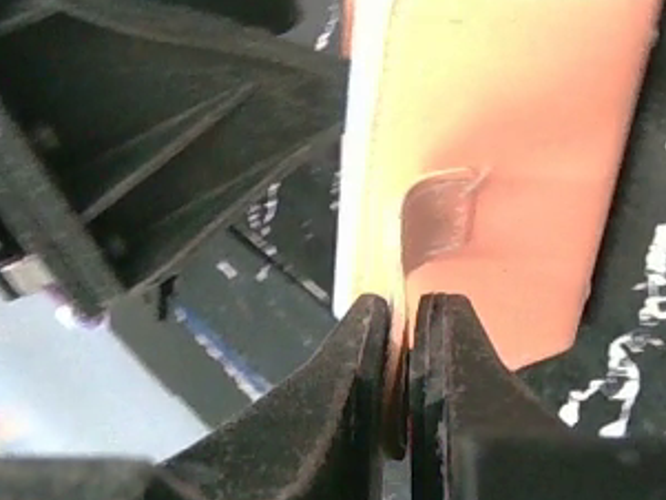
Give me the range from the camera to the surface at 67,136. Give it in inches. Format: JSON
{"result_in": 7.1}

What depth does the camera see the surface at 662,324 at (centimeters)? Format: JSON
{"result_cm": 22.3}

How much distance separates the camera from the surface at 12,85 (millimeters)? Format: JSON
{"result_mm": 171}

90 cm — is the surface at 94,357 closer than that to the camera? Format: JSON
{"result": true}

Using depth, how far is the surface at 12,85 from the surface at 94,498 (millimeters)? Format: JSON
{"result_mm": 151}

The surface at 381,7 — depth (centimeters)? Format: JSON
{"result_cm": 15.6}

